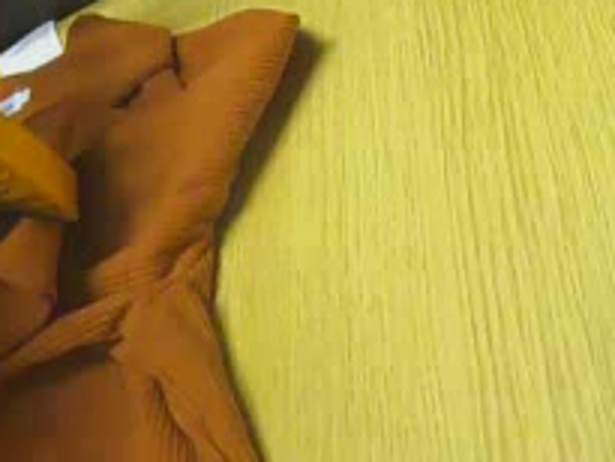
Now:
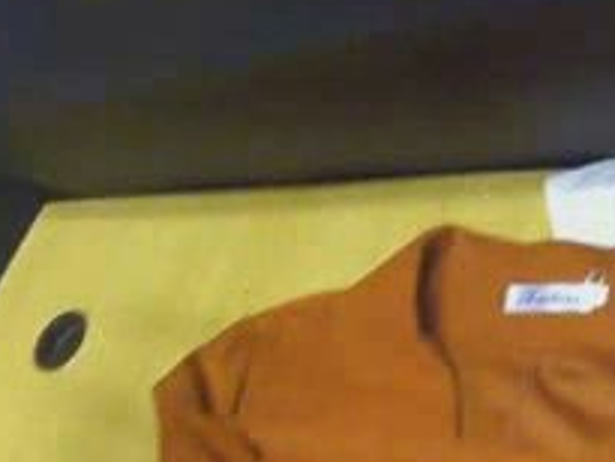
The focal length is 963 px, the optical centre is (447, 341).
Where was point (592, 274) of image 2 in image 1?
[25, 86]
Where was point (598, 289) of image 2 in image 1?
[28, 90]
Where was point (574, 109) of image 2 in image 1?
out of view
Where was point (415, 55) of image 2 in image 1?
out of view
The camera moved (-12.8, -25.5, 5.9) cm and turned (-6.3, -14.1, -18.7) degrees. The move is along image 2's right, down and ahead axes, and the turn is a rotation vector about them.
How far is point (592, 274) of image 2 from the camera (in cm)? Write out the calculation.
Same point in image 1: (25, 86)
Lens distortion: too large to triangulate
Depth ≈ 49.2 cm
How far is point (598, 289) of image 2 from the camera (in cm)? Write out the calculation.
Same point in image 1: (28, 90)
Lens distortion: too large to triangulate
Depth ≈ 48.5 cm
